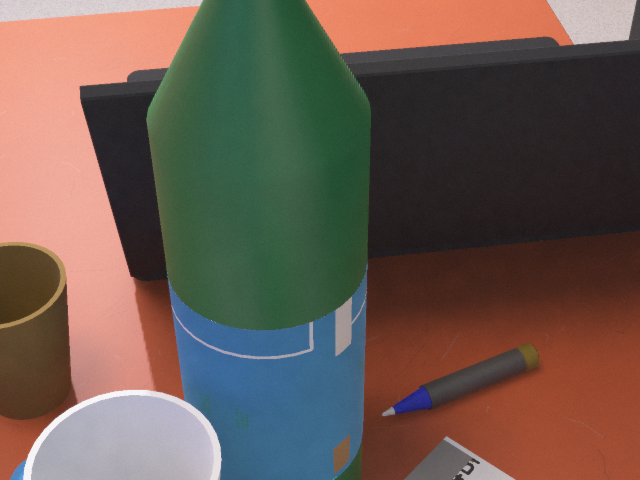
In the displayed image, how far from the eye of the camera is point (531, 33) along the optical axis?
925mm

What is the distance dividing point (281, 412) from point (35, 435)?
18.9 centimetres

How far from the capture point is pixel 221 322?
17.65 inches

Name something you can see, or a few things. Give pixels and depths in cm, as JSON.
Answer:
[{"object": "marker", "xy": [468, 380], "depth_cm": 61.3}]

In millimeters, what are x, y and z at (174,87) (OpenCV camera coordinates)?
(-54, -57, 405)

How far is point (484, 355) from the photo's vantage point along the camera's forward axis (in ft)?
2.117

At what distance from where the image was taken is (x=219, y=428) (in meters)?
0.498

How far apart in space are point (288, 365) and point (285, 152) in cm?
10.8

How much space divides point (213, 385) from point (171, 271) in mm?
57

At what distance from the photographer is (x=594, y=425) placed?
0.605 meters

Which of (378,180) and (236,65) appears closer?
(236,65)

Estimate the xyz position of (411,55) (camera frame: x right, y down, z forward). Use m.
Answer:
(0.074, -0.148, 0.877)

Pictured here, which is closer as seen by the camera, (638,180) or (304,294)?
(304,294)

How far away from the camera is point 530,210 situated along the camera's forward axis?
67.6 cm

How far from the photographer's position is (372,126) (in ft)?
1.805

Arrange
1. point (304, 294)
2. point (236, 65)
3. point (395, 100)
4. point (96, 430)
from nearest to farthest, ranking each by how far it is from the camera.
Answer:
point (236, 65) < point (304, 294) < point (96, 430) < point (395, 100)

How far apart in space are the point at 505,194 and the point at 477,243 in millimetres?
72

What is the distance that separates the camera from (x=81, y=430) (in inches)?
18.87
